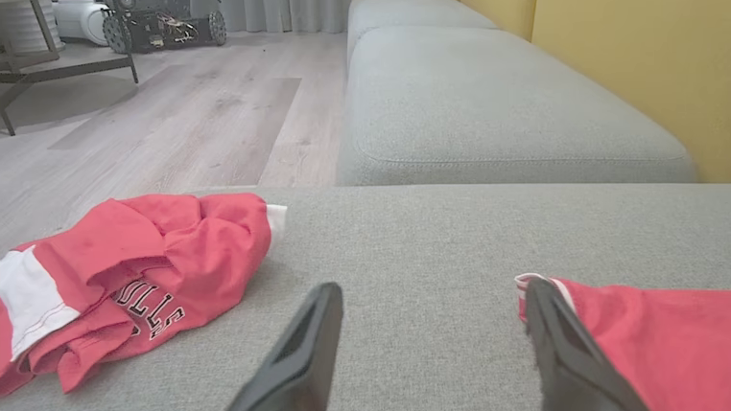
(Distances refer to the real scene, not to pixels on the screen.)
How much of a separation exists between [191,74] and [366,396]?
259.6cm

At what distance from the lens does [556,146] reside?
68.3cm

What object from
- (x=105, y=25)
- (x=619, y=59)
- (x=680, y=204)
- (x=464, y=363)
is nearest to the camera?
(x=464, y=363)

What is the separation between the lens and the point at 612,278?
329mm

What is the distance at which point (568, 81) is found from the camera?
3.046 feet

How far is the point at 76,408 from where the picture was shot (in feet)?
0.901

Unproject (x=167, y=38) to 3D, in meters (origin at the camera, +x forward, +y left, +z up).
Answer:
(3.130, 1.189, 1.008)

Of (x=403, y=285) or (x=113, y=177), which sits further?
(x=113, y=177)

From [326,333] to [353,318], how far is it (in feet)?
0.750

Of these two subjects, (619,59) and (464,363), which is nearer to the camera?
(464,363)

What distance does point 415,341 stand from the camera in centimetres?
29.1

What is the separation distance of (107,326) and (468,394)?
8.92 inches

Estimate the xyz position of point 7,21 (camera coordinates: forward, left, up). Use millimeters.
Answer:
(2920, 1981, 1018)

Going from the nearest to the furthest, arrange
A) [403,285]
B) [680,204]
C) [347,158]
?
1. [403,285]
2. [680,204]
3. [347,158]

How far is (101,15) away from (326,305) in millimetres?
3516

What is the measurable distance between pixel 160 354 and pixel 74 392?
0.162ft

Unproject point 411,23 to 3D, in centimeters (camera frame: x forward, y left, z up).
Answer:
(170.0, -16.6, 63.5)

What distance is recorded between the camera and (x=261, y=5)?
145.45 inches

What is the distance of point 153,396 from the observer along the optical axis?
27.6 centimetres

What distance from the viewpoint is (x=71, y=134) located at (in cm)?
180.1

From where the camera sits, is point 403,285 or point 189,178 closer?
point 403,285

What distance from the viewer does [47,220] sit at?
4.087 feet

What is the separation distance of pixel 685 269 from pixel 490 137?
0.402 metres
